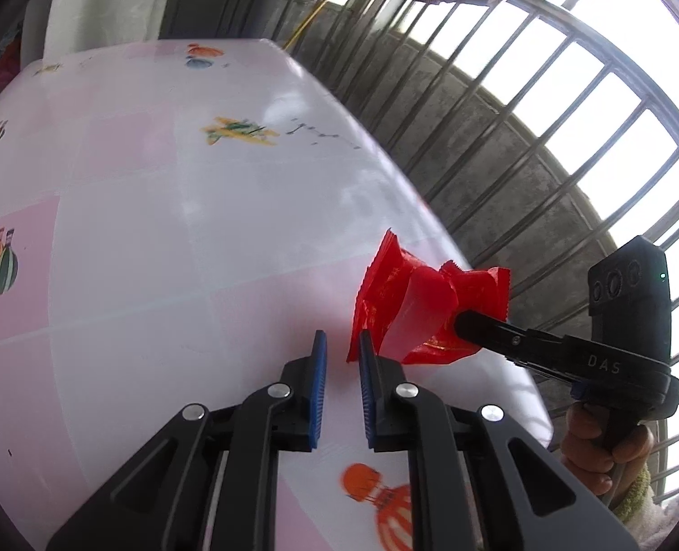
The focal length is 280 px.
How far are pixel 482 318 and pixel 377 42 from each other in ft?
4.667

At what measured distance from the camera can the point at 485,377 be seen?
0.189m

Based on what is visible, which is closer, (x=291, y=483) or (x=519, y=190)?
(x=291, y=483)

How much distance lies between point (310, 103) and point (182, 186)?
22.3cm

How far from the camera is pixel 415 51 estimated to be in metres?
0.855

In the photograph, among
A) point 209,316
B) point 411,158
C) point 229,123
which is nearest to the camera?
point 209,316

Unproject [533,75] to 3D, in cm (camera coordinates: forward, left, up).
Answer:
(51.6, -59.1, 61.1)

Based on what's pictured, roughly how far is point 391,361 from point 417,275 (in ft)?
0.155

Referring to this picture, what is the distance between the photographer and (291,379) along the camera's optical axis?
0.296ft

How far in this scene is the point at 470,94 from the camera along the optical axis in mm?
747

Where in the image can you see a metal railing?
[506, 112]

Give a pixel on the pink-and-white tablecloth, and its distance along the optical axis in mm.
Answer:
(162, 210), 147 mm

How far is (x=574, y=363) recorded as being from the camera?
0.093 m

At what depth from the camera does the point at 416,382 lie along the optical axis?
162 millimetres

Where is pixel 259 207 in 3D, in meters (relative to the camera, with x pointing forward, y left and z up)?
(0.181, 0.055, 0.046)

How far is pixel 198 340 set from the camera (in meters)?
0.122

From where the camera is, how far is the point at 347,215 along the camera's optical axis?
21.5 centimetres

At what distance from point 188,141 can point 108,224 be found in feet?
0.335

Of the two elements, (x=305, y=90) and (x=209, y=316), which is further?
(x=305, y=90)
